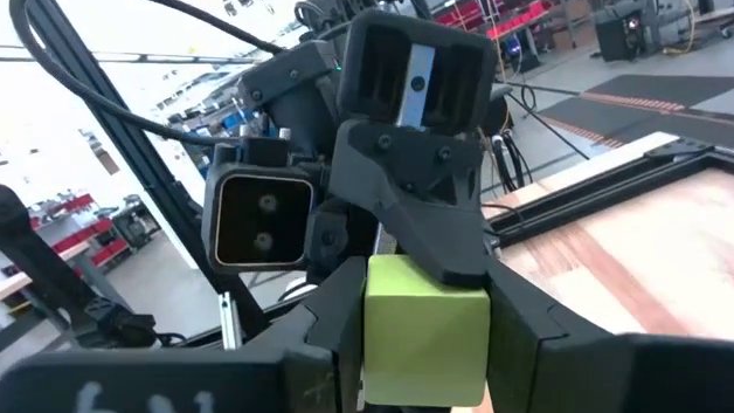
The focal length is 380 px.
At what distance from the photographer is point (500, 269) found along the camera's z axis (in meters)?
0.091

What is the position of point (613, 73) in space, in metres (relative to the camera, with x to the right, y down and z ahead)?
(2.647, -1.434, 3.976)

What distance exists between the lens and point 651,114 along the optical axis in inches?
105.95

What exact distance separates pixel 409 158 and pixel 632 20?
16.527 feet

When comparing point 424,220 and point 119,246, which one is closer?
point 424,220

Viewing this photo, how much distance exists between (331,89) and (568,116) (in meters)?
3.778

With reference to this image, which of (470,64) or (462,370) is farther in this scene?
(470,64)

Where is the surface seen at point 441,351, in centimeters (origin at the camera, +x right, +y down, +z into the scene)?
(1.7, 3.3, 8.5)

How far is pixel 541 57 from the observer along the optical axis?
5108 millimetres

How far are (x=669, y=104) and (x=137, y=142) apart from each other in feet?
11.166

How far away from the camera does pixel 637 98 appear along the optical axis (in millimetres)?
3052

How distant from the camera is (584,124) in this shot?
307.6 centimetres

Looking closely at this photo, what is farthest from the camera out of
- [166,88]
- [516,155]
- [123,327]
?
[166,88]

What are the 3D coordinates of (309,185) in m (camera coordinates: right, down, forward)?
(-0.027, -0.010, 0.180)

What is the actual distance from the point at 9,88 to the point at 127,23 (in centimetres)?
128.9

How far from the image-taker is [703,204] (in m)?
0.448

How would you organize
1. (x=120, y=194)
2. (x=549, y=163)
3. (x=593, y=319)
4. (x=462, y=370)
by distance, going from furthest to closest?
(x=120, y=194)
(x=549, y=163)
(x=593, y=319)
(x=462, y=370)

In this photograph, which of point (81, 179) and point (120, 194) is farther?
point (120, 194)

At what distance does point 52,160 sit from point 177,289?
1978 millimetres

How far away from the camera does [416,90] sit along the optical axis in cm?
15.2

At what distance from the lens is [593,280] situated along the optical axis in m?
0.423

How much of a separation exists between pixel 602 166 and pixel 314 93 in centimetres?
58.9

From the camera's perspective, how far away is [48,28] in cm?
48.3
